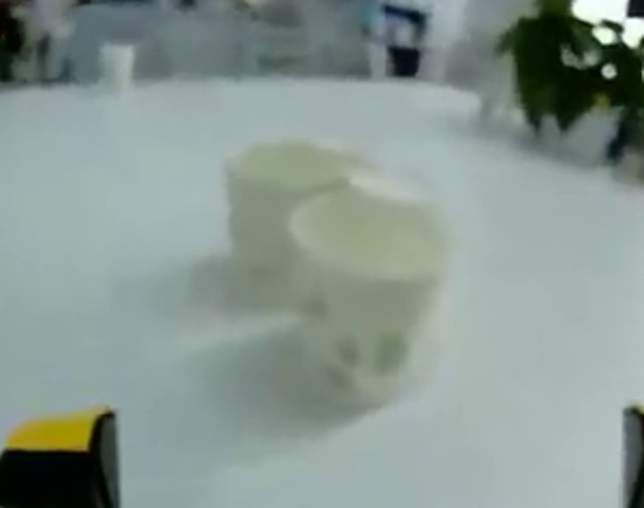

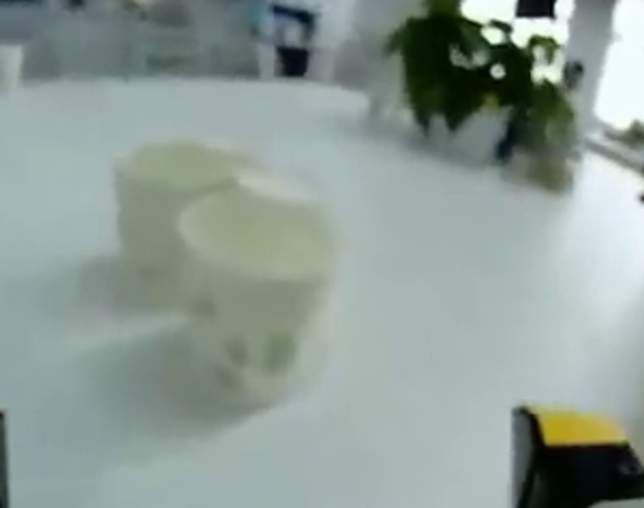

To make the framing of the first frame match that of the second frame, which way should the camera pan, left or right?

right

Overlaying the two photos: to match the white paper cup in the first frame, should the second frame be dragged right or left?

right

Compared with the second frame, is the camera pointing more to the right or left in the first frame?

left

